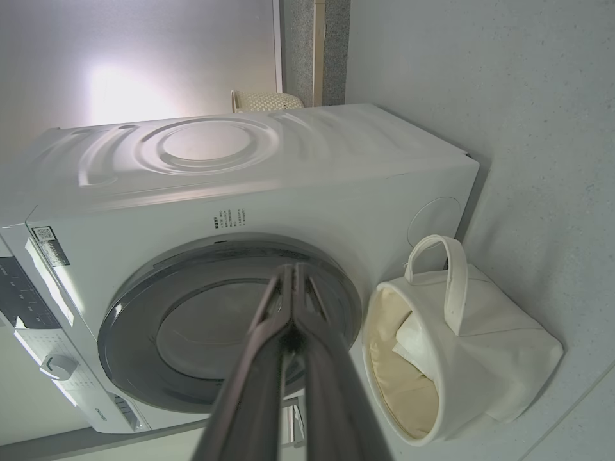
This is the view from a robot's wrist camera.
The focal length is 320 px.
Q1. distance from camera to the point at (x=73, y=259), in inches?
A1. 16.9 inches

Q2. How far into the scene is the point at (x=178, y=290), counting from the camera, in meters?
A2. 0.484 meters

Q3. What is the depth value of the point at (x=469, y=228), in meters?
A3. 0.571 meters

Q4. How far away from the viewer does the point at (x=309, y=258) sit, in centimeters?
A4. 48.9 centimeters

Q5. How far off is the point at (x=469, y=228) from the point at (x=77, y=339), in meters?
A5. 0.707 meters

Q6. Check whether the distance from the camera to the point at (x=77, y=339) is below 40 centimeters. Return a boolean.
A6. False

